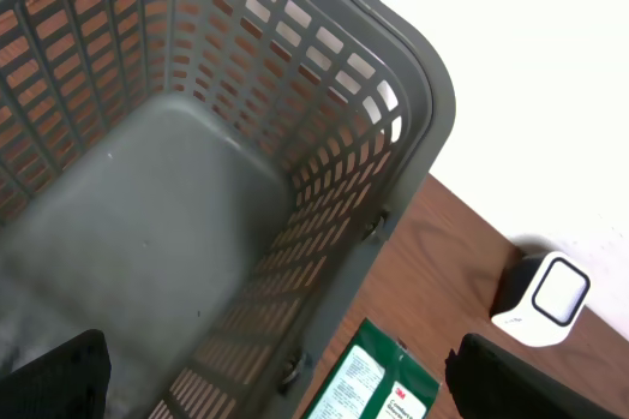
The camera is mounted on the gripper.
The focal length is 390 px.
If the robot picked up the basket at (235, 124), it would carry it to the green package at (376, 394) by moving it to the right in the frame.
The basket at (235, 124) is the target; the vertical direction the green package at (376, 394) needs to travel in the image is up.
